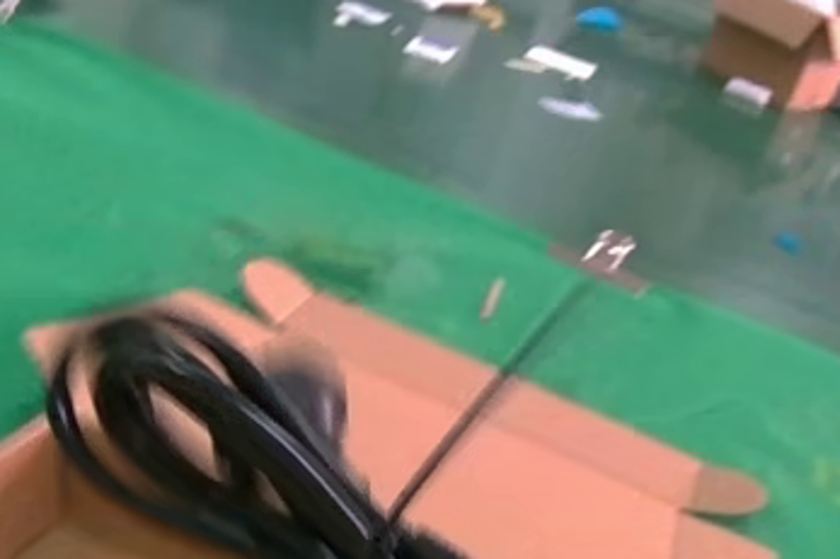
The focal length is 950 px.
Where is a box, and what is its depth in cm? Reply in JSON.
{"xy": [773, 39], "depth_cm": 391.2}
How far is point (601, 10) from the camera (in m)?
4.88
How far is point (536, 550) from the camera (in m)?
0.38
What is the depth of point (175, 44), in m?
3.07
